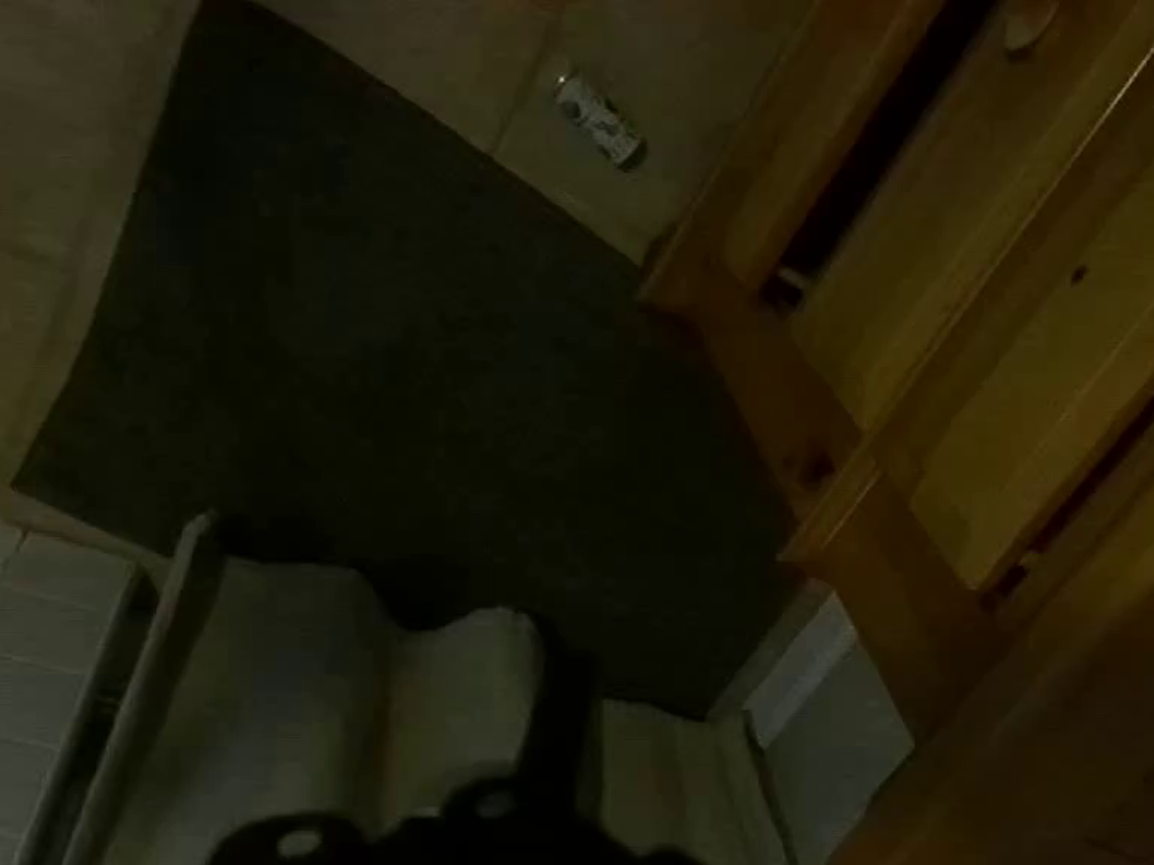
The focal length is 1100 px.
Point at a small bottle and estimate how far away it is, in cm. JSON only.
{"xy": [583, 103], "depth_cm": 108.2}
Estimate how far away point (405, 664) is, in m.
1.28
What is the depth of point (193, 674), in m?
1.05
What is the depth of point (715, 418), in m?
1.29
